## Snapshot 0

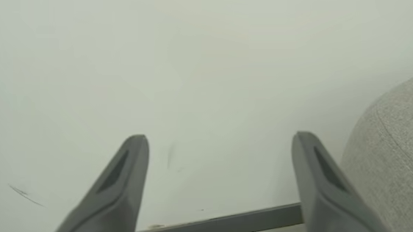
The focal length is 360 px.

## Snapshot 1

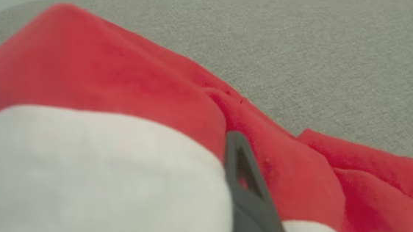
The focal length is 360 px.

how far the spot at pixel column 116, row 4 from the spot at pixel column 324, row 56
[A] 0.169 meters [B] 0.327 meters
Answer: [A]
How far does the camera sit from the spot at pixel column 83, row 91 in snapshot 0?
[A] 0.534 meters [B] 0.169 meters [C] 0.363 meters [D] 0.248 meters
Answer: [A]
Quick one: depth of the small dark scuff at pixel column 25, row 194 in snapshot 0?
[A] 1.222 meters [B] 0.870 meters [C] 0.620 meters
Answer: [C]
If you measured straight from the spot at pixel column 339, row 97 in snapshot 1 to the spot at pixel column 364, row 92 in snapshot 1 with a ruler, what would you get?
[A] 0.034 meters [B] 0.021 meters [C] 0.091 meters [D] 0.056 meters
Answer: [B]
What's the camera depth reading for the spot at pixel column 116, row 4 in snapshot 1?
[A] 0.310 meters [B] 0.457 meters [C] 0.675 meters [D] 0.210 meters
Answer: [A]
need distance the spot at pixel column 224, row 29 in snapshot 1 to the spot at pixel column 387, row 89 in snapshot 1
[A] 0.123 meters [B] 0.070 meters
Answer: [A]
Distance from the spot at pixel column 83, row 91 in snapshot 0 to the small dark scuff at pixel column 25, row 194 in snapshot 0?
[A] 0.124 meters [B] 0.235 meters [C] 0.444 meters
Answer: [B]
